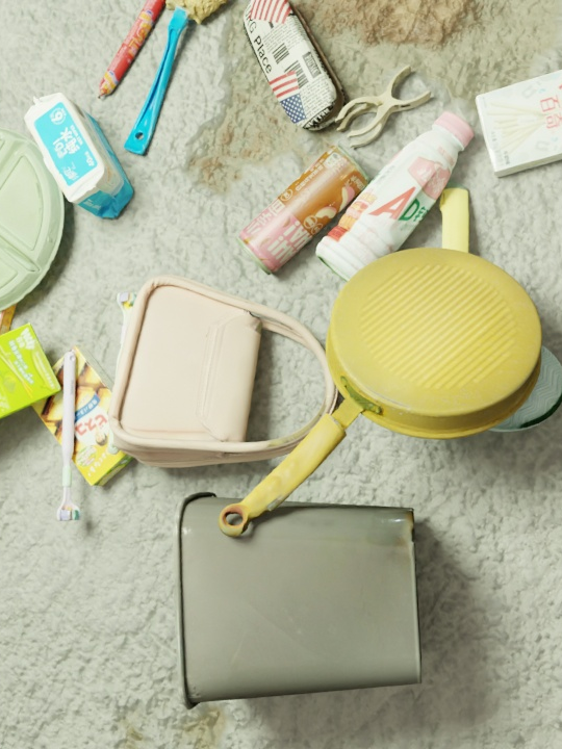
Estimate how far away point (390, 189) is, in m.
0.952
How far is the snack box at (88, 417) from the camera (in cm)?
108.8
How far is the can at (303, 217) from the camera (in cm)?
101.7
